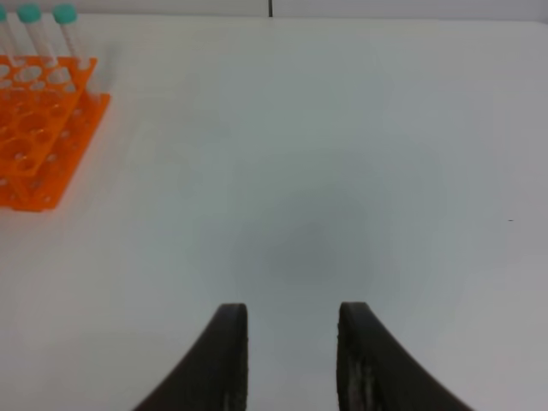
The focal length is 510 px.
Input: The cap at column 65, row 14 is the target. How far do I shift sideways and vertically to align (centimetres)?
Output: Left 18.1cm and up 5.7cm.
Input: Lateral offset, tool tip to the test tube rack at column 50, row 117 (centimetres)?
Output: Left 19.5cm.
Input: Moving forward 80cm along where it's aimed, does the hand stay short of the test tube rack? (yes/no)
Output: No.
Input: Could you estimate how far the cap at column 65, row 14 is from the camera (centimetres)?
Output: 44.9cm.
